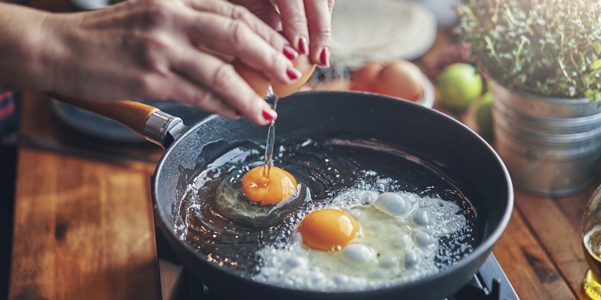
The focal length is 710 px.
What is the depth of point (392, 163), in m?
0.664
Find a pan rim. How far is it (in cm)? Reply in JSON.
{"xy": [443, 274], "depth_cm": 47.2}
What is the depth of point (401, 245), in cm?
56.1
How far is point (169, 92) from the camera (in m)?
0.489
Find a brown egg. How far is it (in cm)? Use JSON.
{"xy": [276, 86], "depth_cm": 54.5}
